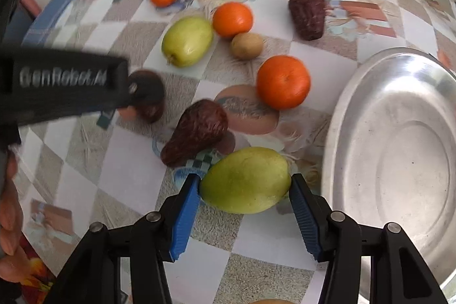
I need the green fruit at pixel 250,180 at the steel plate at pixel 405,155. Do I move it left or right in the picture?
right
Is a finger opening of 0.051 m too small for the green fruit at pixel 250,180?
No.
